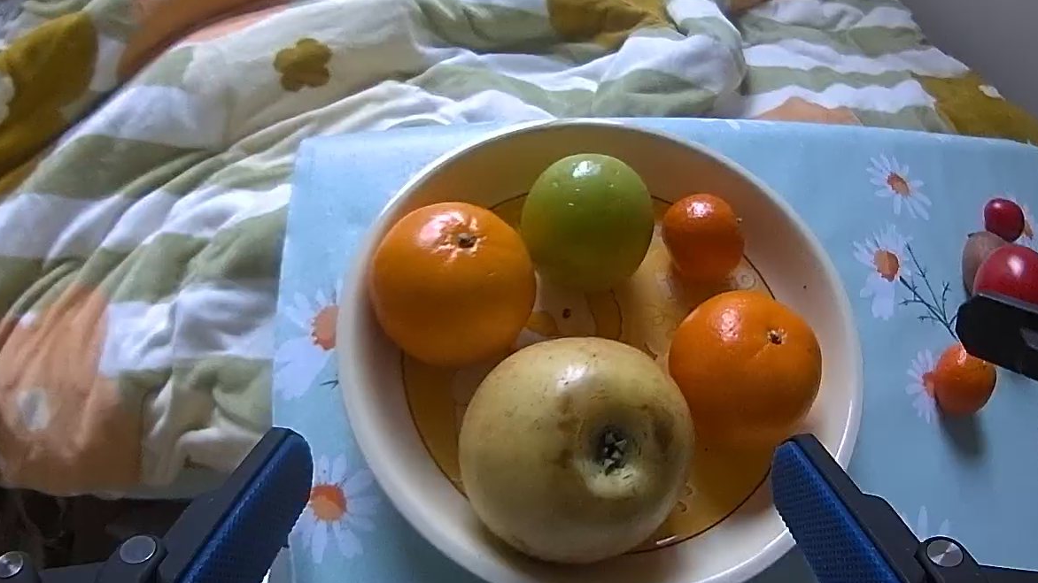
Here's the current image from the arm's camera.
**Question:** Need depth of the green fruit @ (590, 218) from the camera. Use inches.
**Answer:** 7.5 inches

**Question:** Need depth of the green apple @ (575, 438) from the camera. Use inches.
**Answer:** 5.3 inches

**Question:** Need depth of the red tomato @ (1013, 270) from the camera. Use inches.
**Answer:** 4.4 inches

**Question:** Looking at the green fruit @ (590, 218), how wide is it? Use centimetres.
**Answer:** 4.9 centimetres

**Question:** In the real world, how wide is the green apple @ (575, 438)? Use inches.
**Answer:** 2.6 inches

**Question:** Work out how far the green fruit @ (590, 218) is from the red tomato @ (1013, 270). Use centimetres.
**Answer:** 14.2 centimetres

